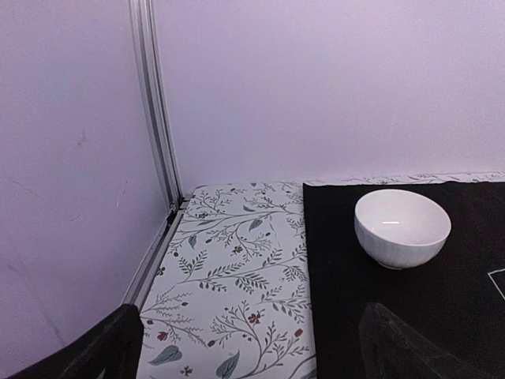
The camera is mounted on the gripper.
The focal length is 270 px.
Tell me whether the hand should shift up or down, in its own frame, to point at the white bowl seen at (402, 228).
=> Down.
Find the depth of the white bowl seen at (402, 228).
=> 30.8 cm.
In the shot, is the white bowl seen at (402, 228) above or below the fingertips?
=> Above.
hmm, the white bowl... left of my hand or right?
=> Right.
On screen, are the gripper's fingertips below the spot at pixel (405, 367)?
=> No.
